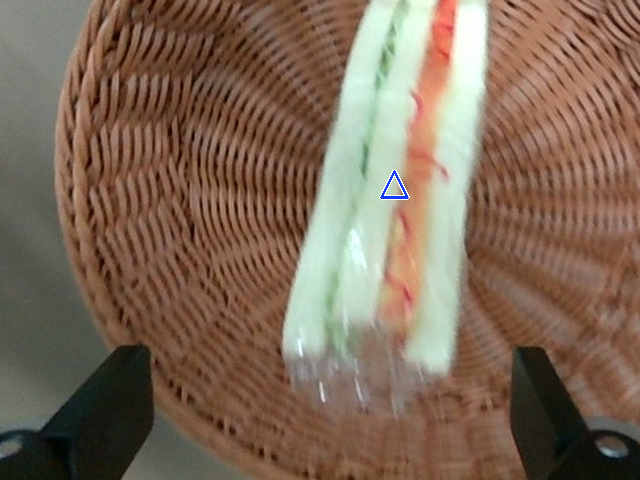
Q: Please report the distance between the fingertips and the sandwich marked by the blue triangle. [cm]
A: 5.9
